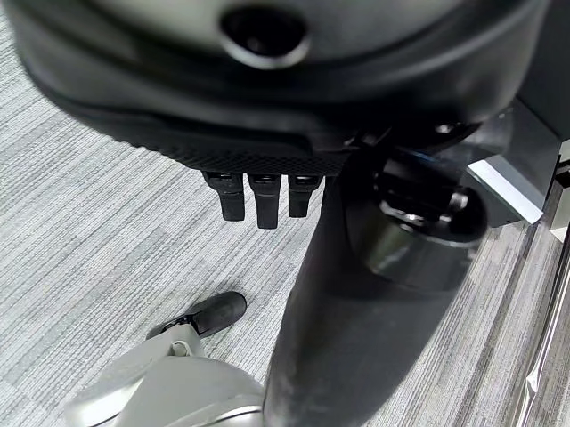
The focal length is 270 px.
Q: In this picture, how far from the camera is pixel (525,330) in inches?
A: Pixel (525,330) sits 31.1 in from the camera.
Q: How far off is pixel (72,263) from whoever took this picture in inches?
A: In camera coordinates, pixel (72,263) has a depth of 20.1 in.
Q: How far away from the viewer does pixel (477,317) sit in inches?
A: The depth of pixel (477,317) is 29.5 in.
